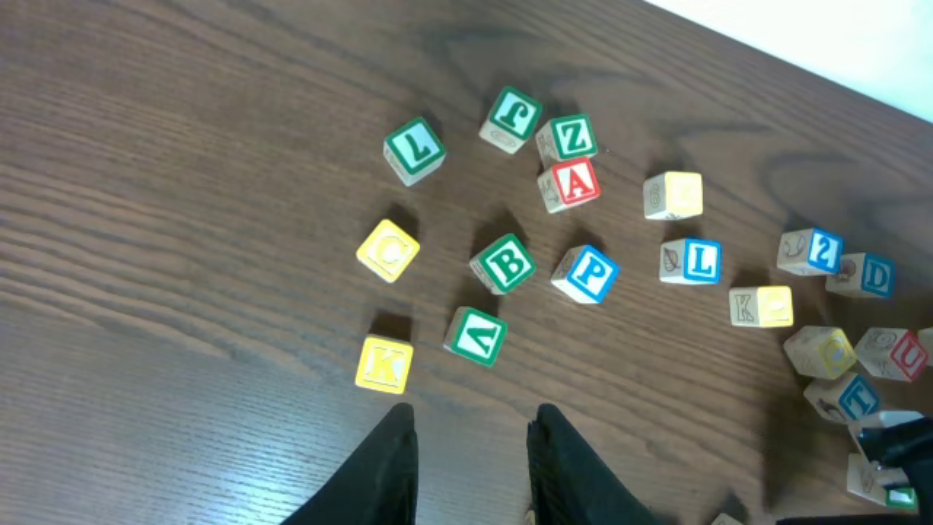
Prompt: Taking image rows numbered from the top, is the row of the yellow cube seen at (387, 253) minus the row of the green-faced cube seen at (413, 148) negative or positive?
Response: positive

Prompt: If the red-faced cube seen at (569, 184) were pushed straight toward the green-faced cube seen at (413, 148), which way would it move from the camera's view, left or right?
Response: left

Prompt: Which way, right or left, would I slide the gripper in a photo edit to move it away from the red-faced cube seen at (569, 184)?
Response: left

